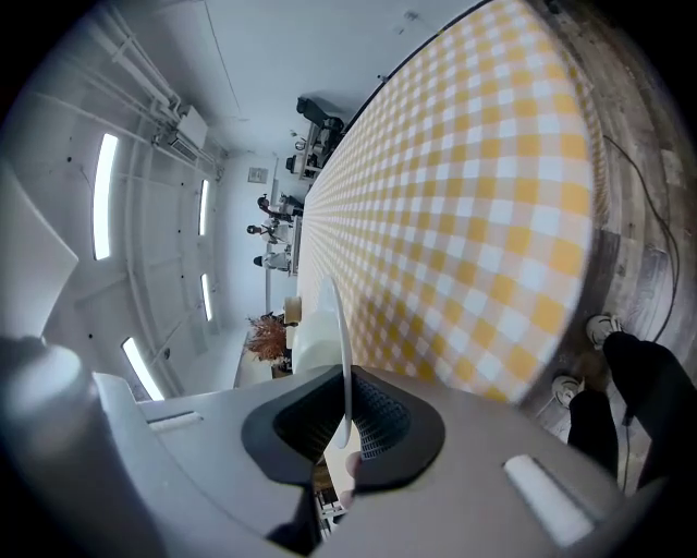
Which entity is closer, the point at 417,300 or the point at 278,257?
the point at 417,300

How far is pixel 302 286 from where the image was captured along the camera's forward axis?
865 mm

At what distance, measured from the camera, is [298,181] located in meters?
4.23

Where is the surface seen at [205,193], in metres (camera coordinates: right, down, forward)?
(-3.043, -1.887, 2.581)

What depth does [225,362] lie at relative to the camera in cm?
353.1

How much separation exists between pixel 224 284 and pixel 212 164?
348.6 cm

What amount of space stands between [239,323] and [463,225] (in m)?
6.40

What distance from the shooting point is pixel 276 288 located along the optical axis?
17.085ft

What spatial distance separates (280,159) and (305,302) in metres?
5.04

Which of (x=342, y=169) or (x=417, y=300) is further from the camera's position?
(x=342, y=169)

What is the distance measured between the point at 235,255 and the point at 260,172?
250.9cm

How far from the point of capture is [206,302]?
3291 mm

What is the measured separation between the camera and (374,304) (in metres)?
0.15

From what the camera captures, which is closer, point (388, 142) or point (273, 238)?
point (388, 142)

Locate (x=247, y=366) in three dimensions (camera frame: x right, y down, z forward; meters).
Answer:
(-2.934, 2.458, 4.047)

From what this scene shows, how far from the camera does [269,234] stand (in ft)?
9.50

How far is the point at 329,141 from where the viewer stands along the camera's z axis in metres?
2.04

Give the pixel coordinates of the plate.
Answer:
(347,375)
